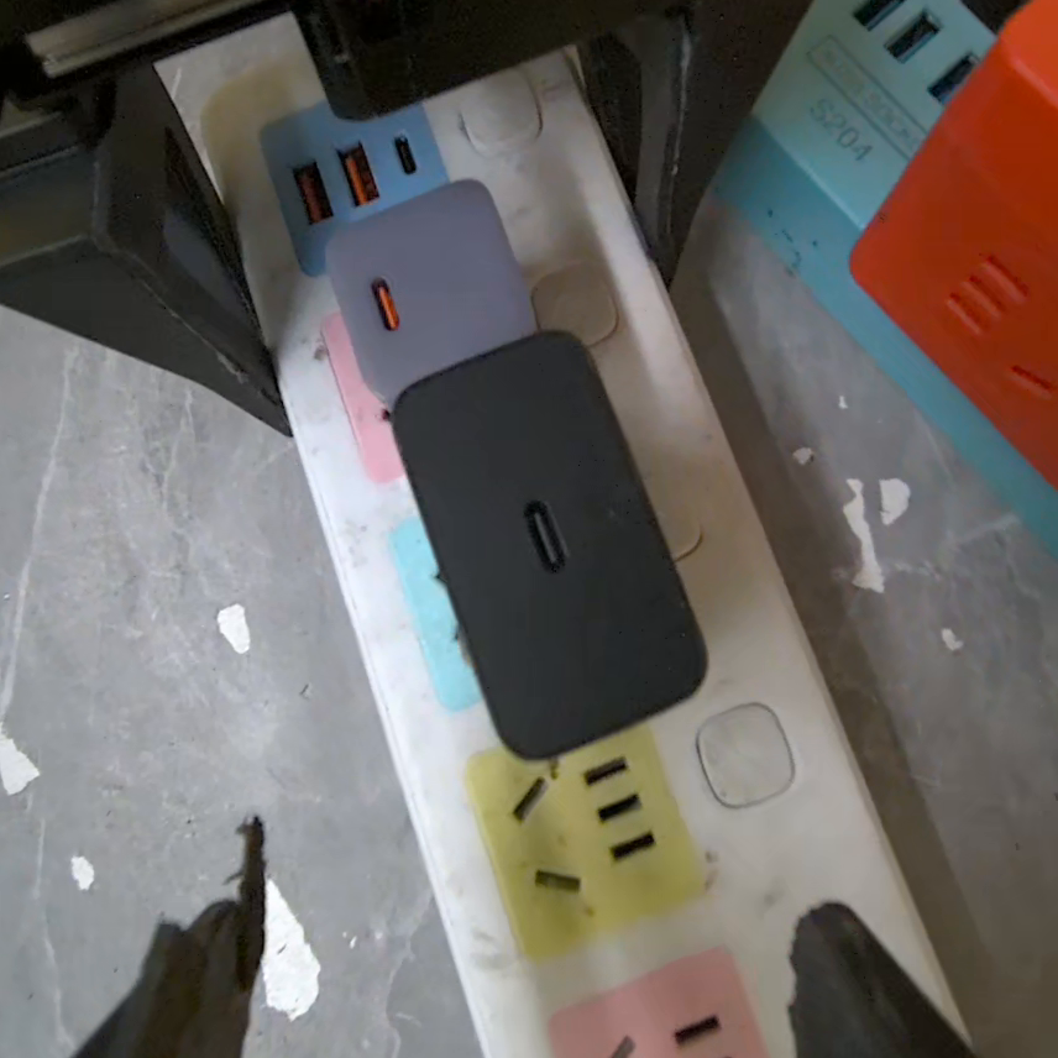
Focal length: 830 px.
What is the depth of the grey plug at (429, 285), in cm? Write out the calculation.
Actual span ≈ 2.8 cm
Endpoints: (343, 323), (511, 250)
Apparent span = √((511 - 343)² + (323 - 250)²) = 183 px
Distance from the camera = focal length × actual span / apparent span = 830 × 2.8 / 183 = 12.7 cm
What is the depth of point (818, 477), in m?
0.186
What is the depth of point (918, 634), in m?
0.179
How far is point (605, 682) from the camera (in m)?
0.102
